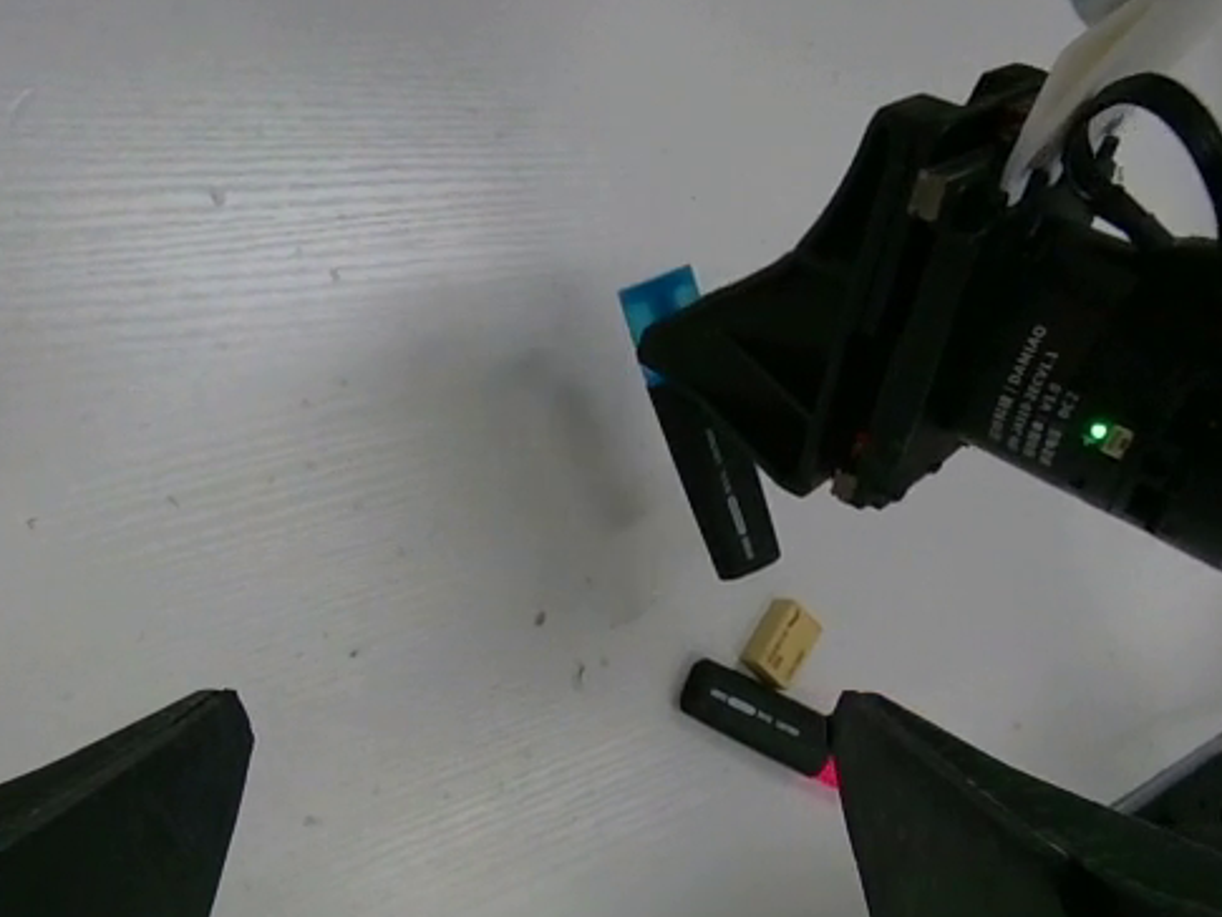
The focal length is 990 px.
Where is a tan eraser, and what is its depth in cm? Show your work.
Location: (784, 638)
Opposite edges: (760, 677), (805, 607)
Size in pixels = √((805 − 760)² + (677 − 607)²) = 83 px
Actual size ≈ 3.6 cm
Distance = focal length × actual size ÷ size in pixels = 990 × 3.6 ÷ 83 = 42.9 cm
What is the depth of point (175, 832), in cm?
12.4
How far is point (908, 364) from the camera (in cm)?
22.7
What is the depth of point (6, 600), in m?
0.273
